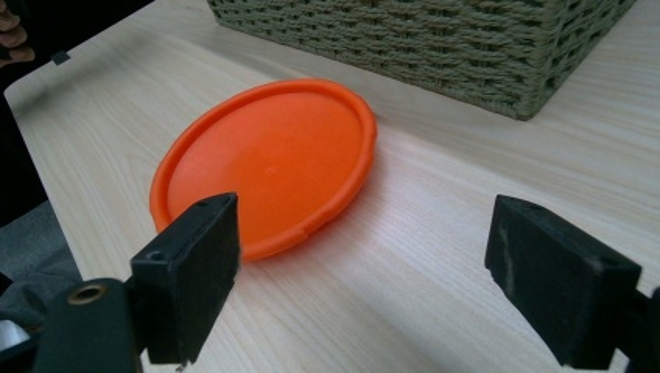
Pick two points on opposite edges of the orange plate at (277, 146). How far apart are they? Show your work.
Physical span ≈ 14.8 cm
Edge pixels: (156, 224), (372, 117)
Span in the image = sqrt((372 - 156)^2 + (224 - 117)^2) = 241 px
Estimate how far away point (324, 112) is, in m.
0.233
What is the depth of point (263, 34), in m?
0.353
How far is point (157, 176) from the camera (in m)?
0.233
